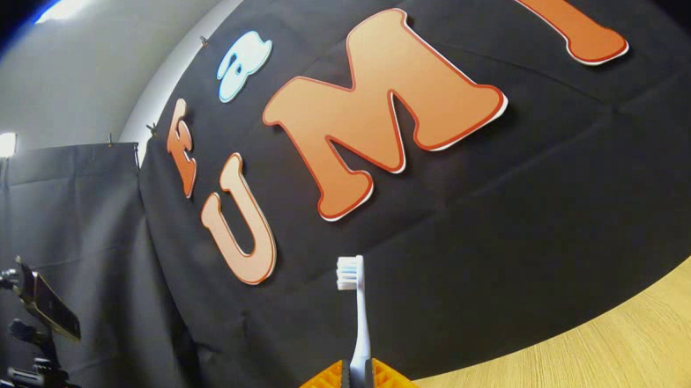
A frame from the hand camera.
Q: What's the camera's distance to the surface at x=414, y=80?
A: Roughly 0.400 m from the viewpoint.
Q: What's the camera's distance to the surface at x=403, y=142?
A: Roughly 0.417 m from the viewpoint.
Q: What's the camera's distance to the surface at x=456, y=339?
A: Roughly 0.377 m from the viewpoint.
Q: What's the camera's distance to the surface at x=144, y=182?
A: Roughly 1.011 m from the viewpoint.
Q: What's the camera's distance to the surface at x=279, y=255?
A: Roughly 0.583 m from the viewpoint.
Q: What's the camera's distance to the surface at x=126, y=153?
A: Roughly 1.035 m from the viewpoint.
